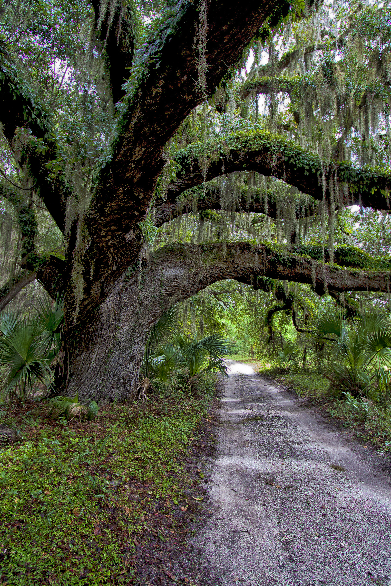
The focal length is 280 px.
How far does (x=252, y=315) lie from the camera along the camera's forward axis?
13297 millimetres

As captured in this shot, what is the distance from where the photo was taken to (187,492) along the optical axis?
2869 mm

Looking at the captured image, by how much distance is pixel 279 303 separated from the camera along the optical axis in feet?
40.1

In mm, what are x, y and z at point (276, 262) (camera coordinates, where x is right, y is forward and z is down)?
(1829, 6242, -689)

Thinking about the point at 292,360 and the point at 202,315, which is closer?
the point at 202,315

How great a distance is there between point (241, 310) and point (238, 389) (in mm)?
5051

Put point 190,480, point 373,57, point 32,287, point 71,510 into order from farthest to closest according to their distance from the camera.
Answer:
point 32,287, point 373,57, point 190,480, point 71,510

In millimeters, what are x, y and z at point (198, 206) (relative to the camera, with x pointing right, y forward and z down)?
(68, 6781, -2113)

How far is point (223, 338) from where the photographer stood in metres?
6.64

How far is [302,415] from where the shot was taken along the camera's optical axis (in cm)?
589

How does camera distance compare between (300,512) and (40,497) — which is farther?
(300,512)

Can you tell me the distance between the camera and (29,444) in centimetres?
283

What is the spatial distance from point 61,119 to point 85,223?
11.2 feet

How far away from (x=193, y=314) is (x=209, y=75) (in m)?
6.87

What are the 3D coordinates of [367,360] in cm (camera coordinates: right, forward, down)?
(357, 576, 140)

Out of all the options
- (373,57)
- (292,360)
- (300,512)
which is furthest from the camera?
(292,360)

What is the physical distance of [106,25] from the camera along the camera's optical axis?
416 centimetres

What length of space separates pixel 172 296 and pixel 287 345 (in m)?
8.52

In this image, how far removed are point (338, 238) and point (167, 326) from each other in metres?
6.76

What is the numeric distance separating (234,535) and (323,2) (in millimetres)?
6365

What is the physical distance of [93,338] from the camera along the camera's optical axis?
15.0ft

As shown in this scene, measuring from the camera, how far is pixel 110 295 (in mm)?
4816

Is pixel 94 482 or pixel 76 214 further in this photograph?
pixel 76 214
